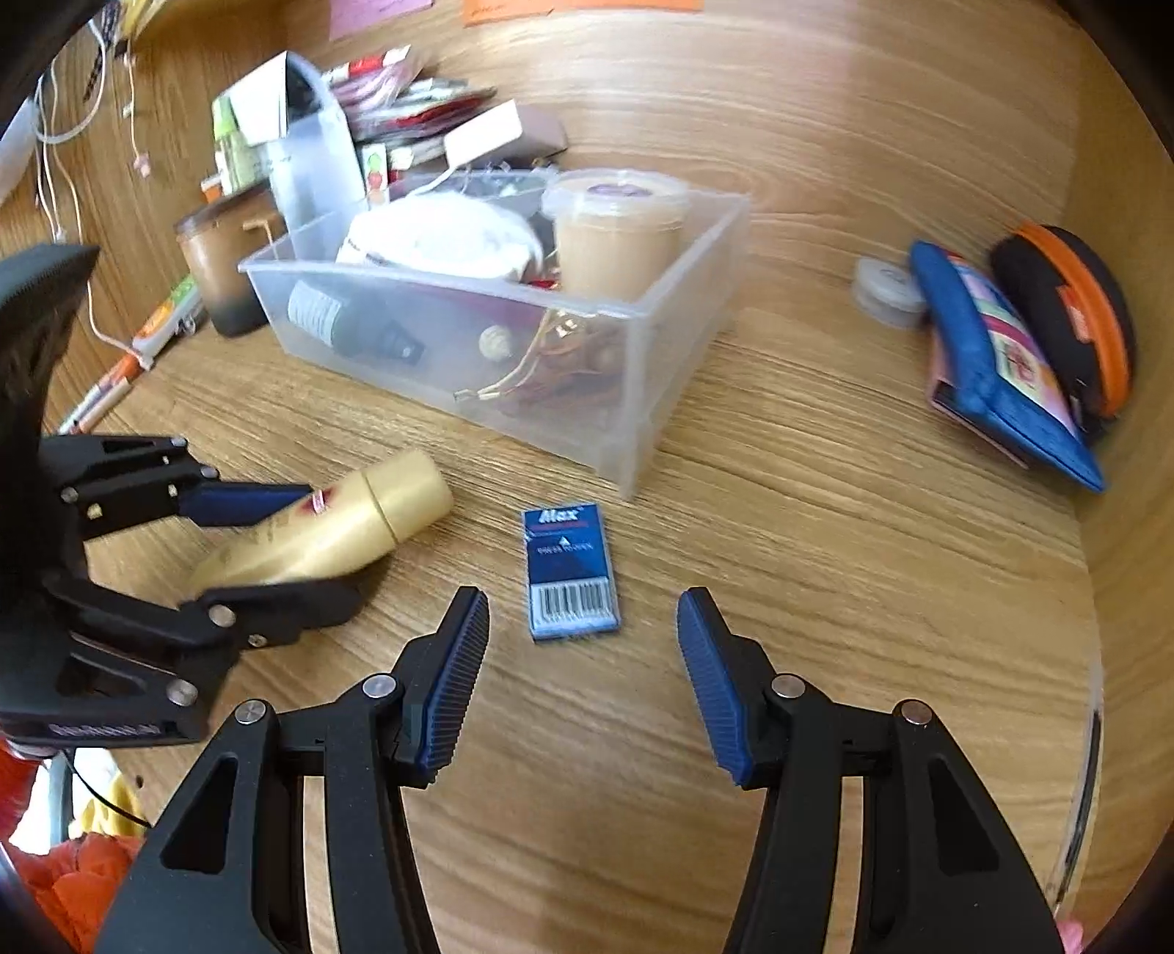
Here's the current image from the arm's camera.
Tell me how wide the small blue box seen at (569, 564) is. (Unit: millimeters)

It's about 26 millimeters across.

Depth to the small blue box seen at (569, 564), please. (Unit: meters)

0.144 meters or so.

